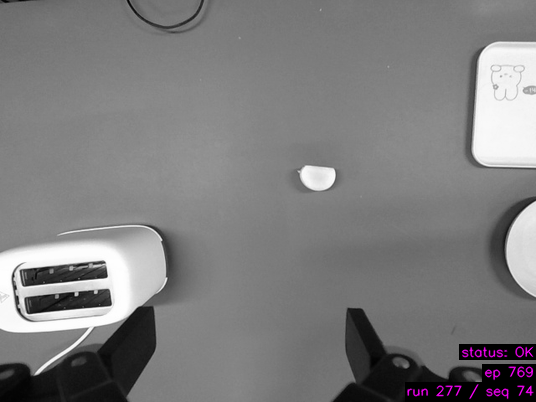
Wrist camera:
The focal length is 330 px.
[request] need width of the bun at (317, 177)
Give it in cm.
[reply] Approximately 6 centimeters.
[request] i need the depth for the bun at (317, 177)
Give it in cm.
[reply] It's about 59 centimeters away.
